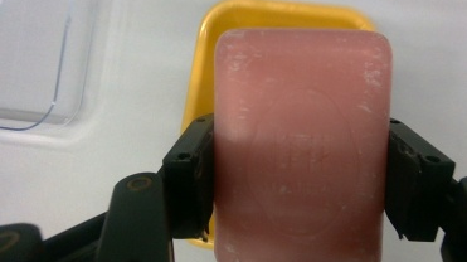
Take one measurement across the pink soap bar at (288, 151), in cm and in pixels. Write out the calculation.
Actual size ≈ 4.6 cm
Edges: (215, 151), (385, 151)
Size in pixels = 385 − 215 = 170 px
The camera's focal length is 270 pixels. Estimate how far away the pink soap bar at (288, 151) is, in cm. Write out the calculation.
Depth = focal length × actual size / size in pixels = 270 × 4.6 / 170 = 7.3 cm
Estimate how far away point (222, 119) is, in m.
0.073
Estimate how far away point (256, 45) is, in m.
0.069
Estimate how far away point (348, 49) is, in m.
0.069
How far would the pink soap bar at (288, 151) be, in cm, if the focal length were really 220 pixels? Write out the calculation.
Depth = focal length × actual size / size in pixels = 220 × 4.6 / 170 = 6.0 cm
